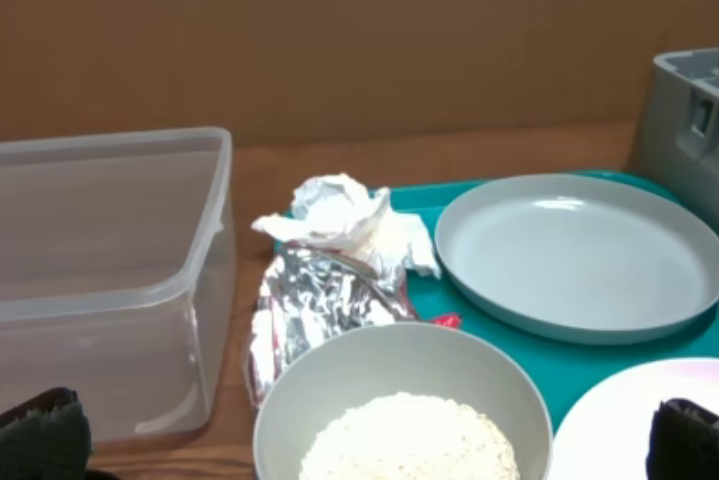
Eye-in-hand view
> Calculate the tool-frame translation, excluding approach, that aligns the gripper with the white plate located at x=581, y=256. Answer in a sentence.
To center the white plate located at x=581, y=256 on the tool axis, the gripper moves 147 millimetres to the right and 138 millimetres down.
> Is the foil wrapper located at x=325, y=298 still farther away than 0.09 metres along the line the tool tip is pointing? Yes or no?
Yes
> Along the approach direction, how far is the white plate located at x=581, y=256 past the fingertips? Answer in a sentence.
Ignoring sideways offset, the white plate located at x=581, y=256 is ahead of the fingertips along the tool axis by 288 millimetres.
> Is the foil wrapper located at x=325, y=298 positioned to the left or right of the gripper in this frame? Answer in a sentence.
To grasp the foil wrapper located at x=325, y=298, the jaws have to slide left.
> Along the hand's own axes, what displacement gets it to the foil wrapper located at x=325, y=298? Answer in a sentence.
In the gripper frame, the offset from the fingertips to the foil wrapper located at x=325, y=298 is 25 millimetres to the left, 113 millimetres down and 199 millimetres forward.
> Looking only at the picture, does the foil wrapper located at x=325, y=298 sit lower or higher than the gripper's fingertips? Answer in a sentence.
The foil wrapper located at x=325, y=298 is higher in the picture.
